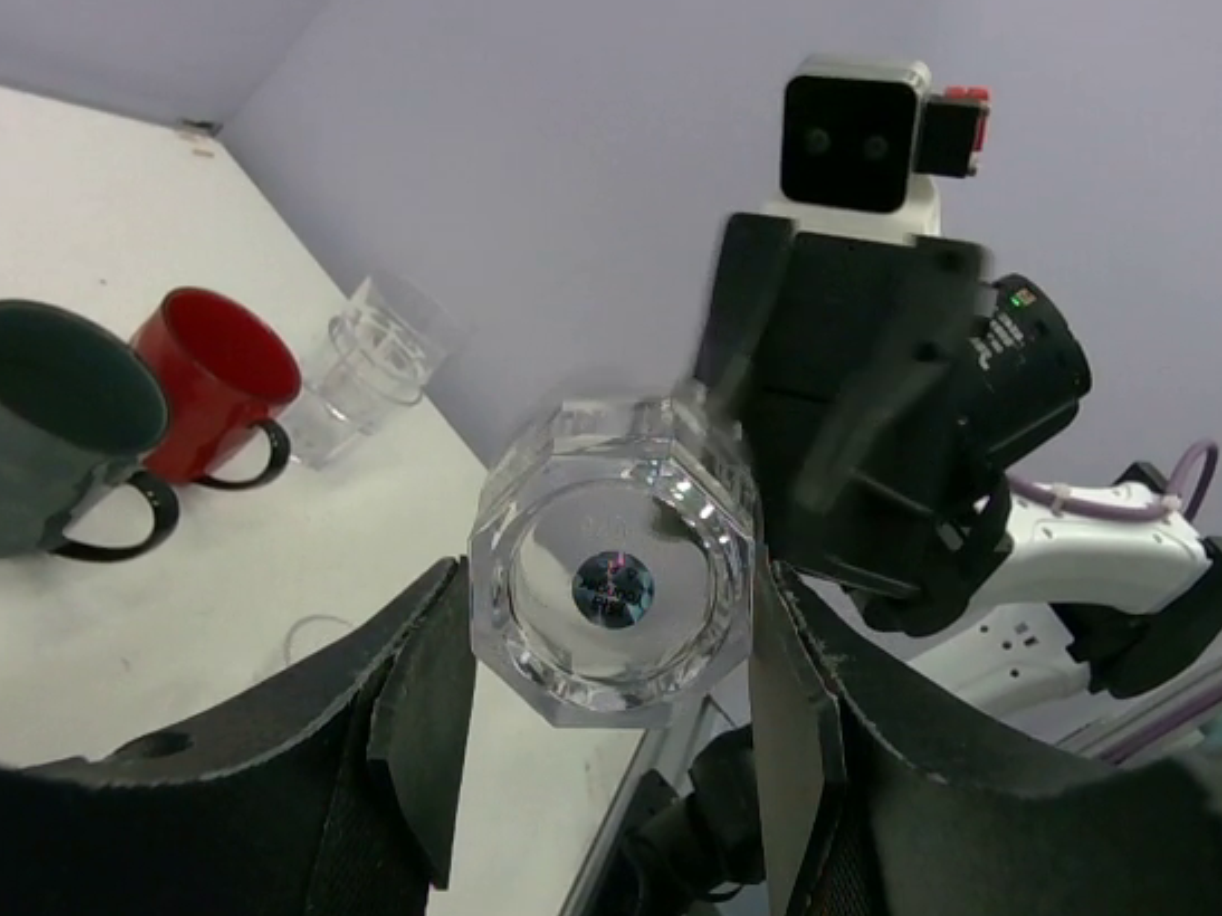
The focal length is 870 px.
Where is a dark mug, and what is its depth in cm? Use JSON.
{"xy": [30, 427], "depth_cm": 35.2}
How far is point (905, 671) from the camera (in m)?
0.09
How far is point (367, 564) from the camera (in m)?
0.61
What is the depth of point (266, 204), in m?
0.85
